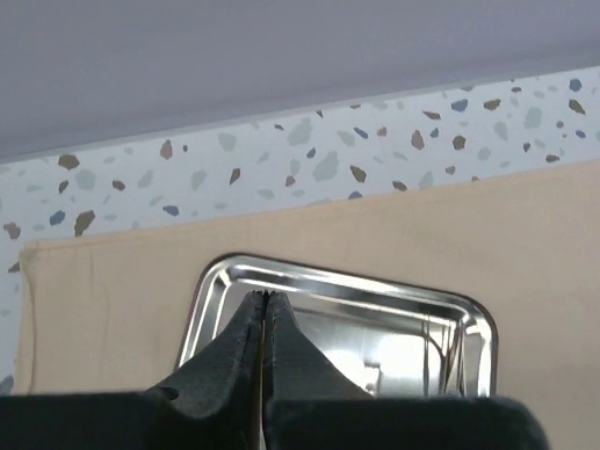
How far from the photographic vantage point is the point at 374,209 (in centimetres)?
40.3

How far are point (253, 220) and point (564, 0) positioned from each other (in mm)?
331

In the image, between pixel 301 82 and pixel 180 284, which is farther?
pixel 301 82

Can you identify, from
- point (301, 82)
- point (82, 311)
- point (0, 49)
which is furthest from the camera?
point (301, 82)

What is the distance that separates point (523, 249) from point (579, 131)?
0.14 meters

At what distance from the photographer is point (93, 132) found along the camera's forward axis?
1.424 feet

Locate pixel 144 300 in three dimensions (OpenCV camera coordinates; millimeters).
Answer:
(-131, 64, 378)

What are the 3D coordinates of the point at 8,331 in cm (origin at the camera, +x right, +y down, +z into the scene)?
(-24.5, 8.9, 37.3)

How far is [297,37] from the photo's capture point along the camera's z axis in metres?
0.38

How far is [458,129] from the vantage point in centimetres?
43.5

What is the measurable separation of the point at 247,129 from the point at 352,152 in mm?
103

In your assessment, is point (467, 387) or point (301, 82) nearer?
point (467, 387)

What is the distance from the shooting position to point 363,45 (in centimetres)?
39.9

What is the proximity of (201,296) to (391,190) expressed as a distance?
0.19m

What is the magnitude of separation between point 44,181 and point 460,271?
1.267 feet

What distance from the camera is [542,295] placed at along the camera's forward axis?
1.233 feet

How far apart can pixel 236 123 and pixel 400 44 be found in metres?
0.17

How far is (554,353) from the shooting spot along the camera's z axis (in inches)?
14.18

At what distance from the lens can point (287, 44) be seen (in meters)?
0.38

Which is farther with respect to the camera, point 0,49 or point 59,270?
point 59,270

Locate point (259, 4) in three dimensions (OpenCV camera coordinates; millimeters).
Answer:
(-30, -165, 335)

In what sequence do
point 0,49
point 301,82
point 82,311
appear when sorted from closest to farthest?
1. point 0,49
2. point 82,311
3. point 301,82

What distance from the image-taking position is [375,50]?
40.6cm
